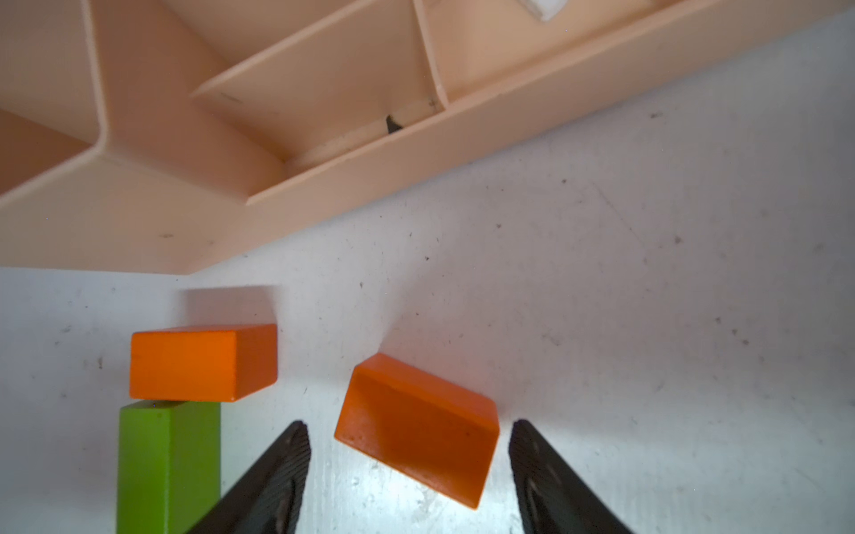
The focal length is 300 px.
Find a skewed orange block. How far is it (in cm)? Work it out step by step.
Location: (420, 423)
Opposite edges: (345, 396), (491, 457)
Apparent size = sqrt((491 - 345)^2 + (457 - 396)^2) = 158 px
Actual size ≈ 6.0 cm
Distance = focal length * actual size / apparent size = 300 * 6.0 / 158 = 11.4 cm
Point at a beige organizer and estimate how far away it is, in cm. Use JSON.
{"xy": [194, 132], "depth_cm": 10.0}
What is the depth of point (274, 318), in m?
0.164
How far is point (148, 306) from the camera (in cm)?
18.3
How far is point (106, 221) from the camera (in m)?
0.099
